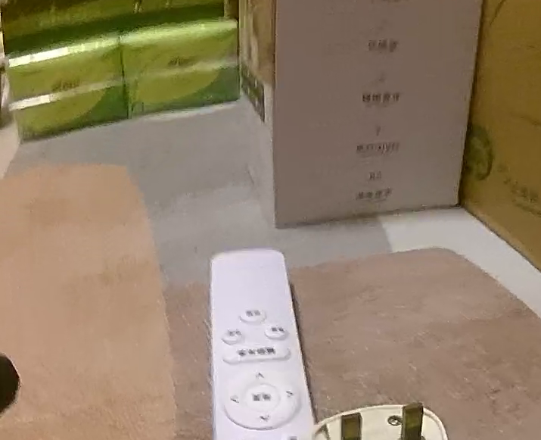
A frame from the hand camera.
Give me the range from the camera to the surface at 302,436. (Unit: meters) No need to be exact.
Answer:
0.20m
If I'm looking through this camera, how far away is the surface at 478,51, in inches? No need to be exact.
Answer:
13in
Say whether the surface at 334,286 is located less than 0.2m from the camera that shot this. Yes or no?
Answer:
no
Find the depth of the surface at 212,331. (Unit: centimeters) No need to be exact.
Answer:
25cm
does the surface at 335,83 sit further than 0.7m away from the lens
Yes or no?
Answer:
no
